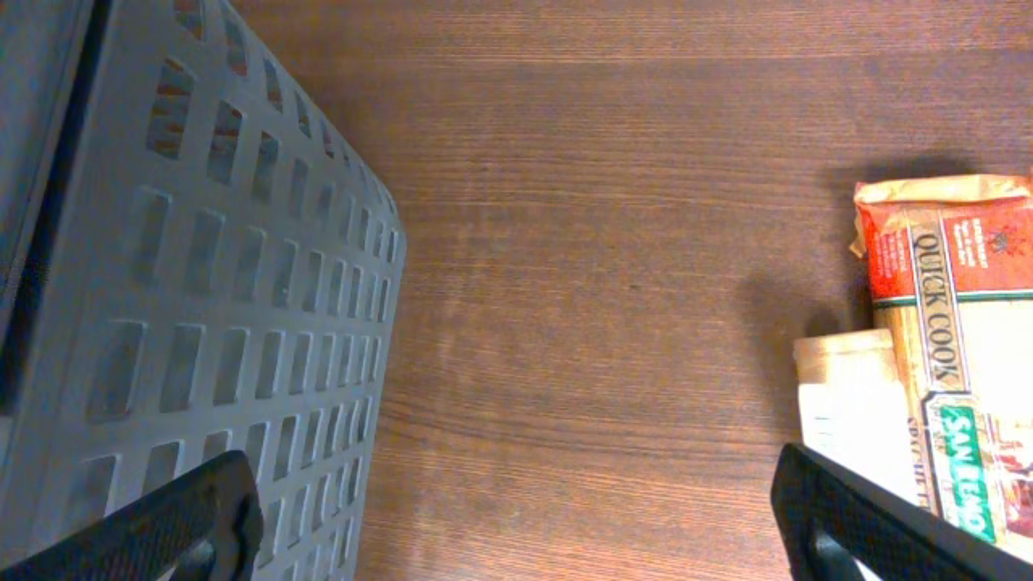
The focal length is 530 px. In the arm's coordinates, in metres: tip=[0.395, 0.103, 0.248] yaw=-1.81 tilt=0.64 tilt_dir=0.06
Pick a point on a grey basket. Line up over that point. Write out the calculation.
Grey basket: at (205, 344)
Spot straight below the gripper: (599, 404)
Offset right in the picture ≈ -0.116 m
Offset up in the picture ≈ 0.027 m
Picture right, in the arm's axes = (cos(yaw), sin(yaw)) = (cos(-1.81), sin(-1.81)) = (-0.237, -0.972)
Picture up, in the arm's axes = (-sin(yaw), cos(yaw)) = (0.972, -0.237)
Move = offset right × picture right + offset up × picture up = -0.116 × (-0.237, -0.972) + 0.027 × (0.972, -0.237) = (0.054, 0.106) m
New position = tip + move = (0.395, 0.103) + (0.054, 0.106) = (0.449, 0.209) m
Distance to move = √(0.054² + 0.106²) = 0.119 m
Lined up before the move (within 0.02 m)? 0.119 ≥ 0.02, so no
